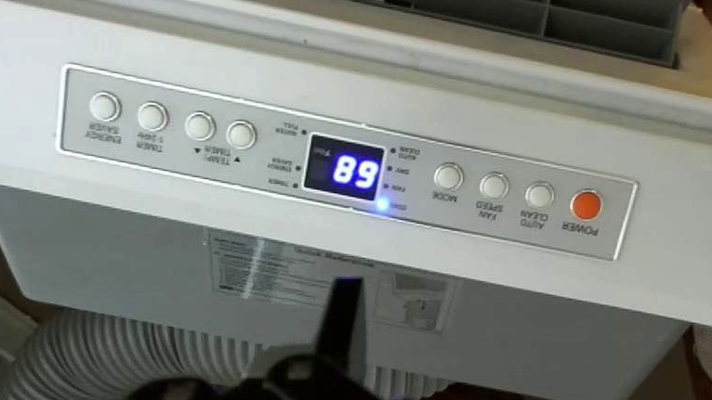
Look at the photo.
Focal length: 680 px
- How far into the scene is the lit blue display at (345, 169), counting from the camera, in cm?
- 37.4 centimetres
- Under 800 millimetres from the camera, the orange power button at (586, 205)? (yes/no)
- Yes
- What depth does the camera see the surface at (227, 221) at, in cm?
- 38.9 centimetres
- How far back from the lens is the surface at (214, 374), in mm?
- 702 millimetres
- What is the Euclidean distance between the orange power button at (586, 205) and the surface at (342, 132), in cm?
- 13.9 centimetres
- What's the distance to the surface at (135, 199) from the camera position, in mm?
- 391 millimetres
